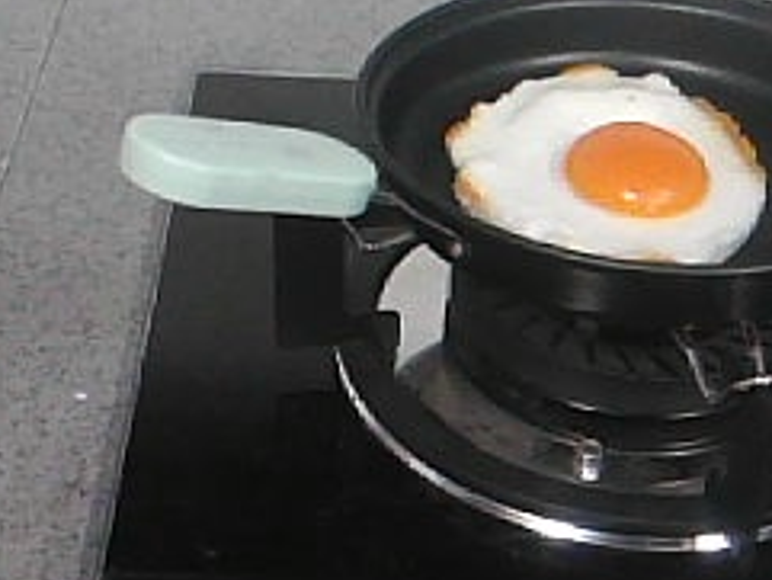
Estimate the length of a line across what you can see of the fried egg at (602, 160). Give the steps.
Actual size ≈ 9.0 cm
Opposite edges: (450, 133), (762, 189)
Size in the image = √((762 − 450)² + (189 − 133)²) = 317 px
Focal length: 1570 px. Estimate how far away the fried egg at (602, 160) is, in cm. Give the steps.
Distance = focal length × actual size ÷ size in the image = 1570 × 9.0 ÷ 317 = 44.6 cm
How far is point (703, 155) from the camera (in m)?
0.437
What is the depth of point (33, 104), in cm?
59.7
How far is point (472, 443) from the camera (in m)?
0.437
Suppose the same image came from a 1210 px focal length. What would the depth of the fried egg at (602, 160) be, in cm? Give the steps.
Distance = focal length × actual size ÷ size in the image = 1210 × 9.0 ÷ 317 = 34.4 cm
